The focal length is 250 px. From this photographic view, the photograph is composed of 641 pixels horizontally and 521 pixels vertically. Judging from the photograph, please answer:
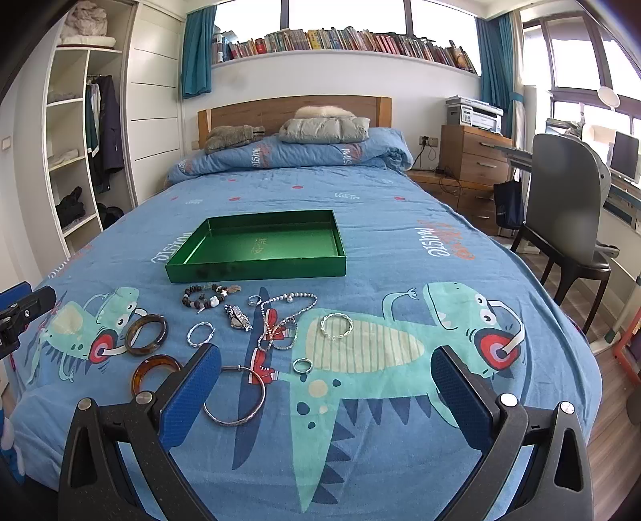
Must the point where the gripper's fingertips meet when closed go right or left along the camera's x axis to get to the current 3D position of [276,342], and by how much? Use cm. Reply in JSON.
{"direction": "left", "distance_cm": 5.9}

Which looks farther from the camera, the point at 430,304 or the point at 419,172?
the point at 419,172

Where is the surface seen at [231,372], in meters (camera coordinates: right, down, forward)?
(-0.102, 0.106, 0.237)

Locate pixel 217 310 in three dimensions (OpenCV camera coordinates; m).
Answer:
(-0.151, 0.051, 0.316)

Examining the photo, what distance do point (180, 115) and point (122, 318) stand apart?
2139 mm

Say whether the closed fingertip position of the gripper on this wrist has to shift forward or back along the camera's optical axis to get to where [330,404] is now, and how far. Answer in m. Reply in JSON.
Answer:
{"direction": "forward", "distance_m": 0.082}

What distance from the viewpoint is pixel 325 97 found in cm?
153.1

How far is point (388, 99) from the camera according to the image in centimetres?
150.3

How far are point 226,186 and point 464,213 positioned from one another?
1630 mm

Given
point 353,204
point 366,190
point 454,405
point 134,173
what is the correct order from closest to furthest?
point 454,405
point 353,204
point 366,190
point 134,173

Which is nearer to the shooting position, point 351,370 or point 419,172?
point 351,370

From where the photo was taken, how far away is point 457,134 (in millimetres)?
1428

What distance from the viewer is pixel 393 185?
1.004 m

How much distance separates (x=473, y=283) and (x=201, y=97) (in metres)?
2.301

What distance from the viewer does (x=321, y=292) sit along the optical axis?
34.8cm

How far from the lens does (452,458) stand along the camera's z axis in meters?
0.153

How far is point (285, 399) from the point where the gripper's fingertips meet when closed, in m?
0.128

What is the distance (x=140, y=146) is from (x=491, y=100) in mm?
2776

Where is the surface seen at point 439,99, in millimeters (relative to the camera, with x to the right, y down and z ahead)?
(939, -1441, 1513)

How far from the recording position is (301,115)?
136.7cm

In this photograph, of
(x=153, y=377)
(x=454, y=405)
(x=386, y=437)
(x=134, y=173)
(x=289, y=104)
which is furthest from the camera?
(x=289, y=104)

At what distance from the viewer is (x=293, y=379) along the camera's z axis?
0.234 metres

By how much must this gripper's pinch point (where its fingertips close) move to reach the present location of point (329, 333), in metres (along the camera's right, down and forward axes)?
(0.003, 0.034, 0.158)

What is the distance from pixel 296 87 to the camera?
1.520 metres

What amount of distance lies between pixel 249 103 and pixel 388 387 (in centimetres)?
207.0

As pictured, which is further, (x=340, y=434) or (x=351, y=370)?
(x=351, y=370)

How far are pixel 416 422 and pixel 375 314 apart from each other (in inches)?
5.87
